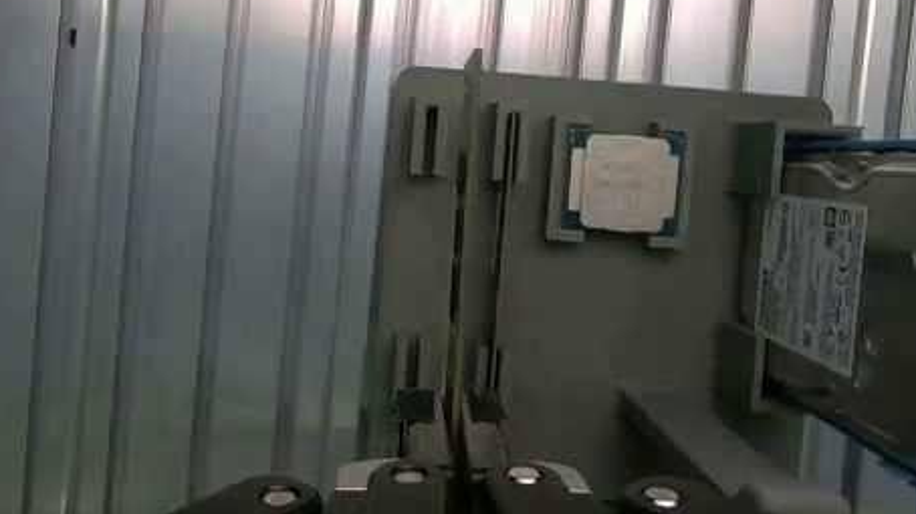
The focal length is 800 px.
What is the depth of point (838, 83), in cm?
37.8
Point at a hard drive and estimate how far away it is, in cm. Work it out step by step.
Pixel: (894, 313)
Edges: (885, 454), (900, 152)
Span in the image = sqrt((900 - 885)^2 + (454 - 152)^2) = 302 px
Real span ≈ 10.0 cm
Depth = focal length * real span / span in the image = 800 * 10.0 / 302 = 26.5 cm
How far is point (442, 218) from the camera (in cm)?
36.9
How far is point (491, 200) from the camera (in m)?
0.369
